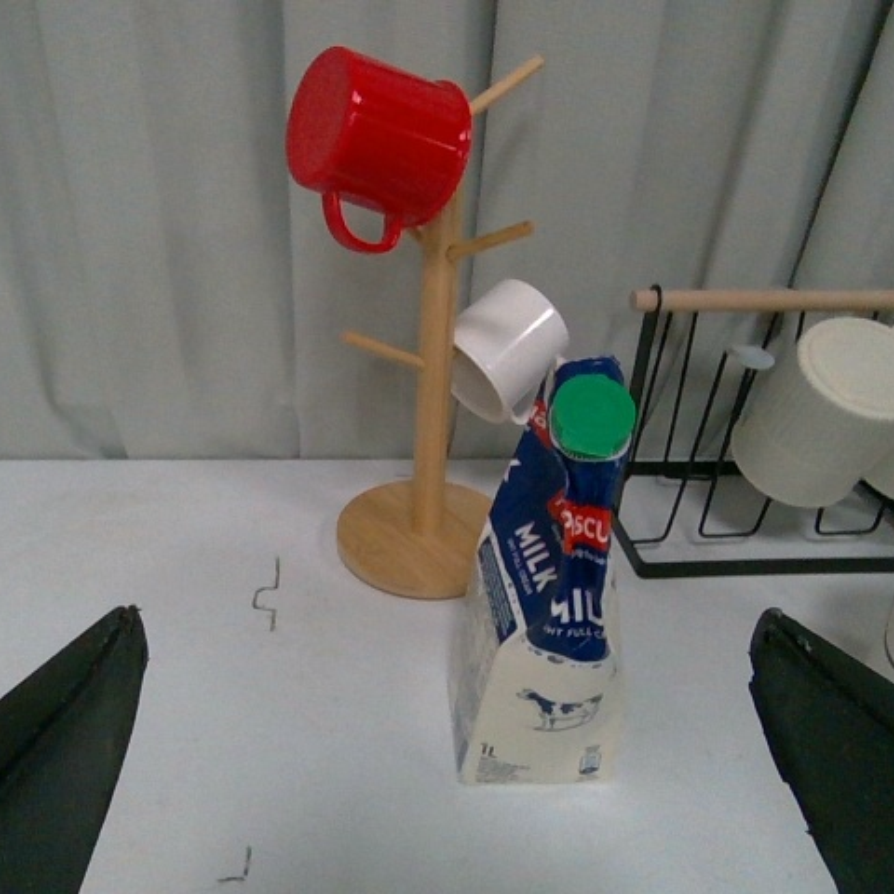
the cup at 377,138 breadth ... 9 centimetres
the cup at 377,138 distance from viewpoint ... 34 centimetres
